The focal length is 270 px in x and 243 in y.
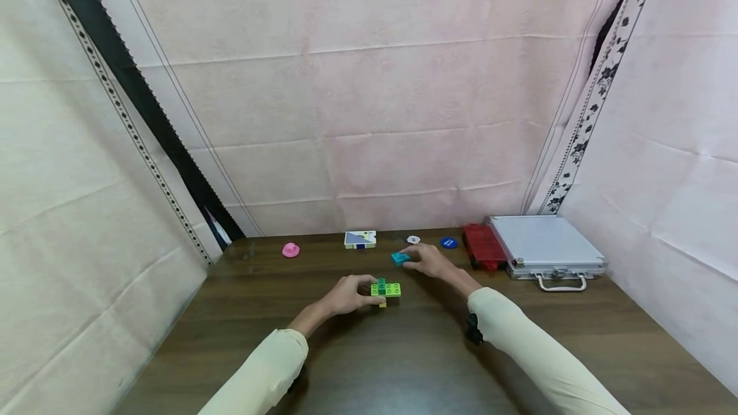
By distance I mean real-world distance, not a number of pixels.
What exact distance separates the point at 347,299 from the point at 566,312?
456mm

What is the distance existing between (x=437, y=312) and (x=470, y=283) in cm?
11.5

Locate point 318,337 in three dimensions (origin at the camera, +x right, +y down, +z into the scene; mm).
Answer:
(-107, 294, 557)

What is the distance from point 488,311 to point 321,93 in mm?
552

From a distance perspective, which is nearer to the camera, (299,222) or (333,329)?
(333,329)

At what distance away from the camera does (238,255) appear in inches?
31.37

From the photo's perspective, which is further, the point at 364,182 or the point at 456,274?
the point at 364,182

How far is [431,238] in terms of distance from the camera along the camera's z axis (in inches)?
32.00

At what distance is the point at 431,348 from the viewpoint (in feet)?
1.69

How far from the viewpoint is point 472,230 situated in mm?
782

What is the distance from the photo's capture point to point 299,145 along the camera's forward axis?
2.091 feet

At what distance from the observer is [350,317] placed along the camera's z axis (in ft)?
1.96

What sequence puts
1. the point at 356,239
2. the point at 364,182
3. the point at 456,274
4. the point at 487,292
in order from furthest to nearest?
1. the point at 356,239
2. the point at 364,182
3. the point at 456,274
4. the point at 487,292

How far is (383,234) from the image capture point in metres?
0.86

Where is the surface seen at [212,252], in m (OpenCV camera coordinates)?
(-0.460, 0.143, 0.794)

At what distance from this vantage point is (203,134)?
0.60 m

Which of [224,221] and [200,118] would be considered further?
[224,221]

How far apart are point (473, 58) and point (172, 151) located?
2.258ft

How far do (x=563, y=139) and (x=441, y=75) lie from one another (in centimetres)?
35.0

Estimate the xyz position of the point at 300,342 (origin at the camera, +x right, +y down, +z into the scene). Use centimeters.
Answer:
(-10.9, 23.3, 42.6)

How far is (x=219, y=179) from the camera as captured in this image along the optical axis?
2.271 ft

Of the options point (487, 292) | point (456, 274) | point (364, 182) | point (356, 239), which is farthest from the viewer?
point (356, 239)

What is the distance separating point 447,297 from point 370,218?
320 millimetres
